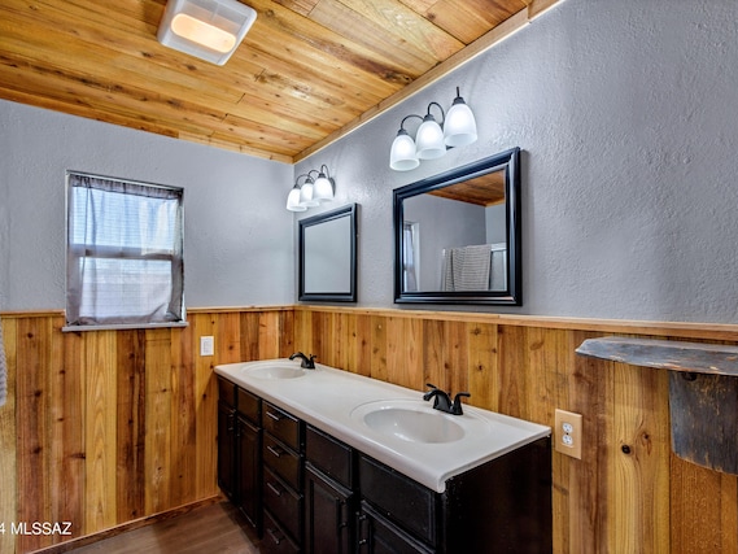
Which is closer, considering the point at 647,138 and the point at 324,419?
the point at 647,138

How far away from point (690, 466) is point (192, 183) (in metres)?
2.71

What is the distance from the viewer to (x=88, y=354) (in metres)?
2.11

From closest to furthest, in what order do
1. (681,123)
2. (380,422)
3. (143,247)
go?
(681,123) → (380,422) → (143,247)

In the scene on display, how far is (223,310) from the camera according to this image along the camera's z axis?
2.53m

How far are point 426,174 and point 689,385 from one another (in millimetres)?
1260

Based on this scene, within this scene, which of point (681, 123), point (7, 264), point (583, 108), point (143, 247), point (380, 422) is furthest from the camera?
point (143, 247)

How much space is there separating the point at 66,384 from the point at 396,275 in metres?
1.81

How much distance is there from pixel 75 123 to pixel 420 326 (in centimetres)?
216

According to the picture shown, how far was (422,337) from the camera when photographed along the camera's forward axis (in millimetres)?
1787

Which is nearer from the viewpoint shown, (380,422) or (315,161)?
(380,422)

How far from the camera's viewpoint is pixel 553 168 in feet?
4.39

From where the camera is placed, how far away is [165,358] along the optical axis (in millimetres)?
2333

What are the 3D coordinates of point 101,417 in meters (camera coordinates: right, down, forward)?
(-1.45, 0.76, 2.13)

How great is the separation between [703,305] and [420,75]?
1454mm

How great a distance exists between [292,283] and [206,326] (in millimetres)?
678

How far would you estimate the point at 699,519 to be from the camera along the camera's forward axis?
3.21ft

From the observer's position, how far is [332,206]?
2.51 metres

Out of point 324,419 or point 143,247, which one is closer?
point 324,419

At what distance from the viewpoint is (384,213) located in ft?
6.85

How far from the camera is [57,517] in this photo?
2.00 metres

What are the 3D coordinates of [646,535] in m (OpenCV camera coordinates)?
(0.77, 0.72, 1.07)

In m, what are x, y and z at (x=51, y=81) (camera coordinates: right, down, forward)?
(-1.53, -0.94, 1.88)
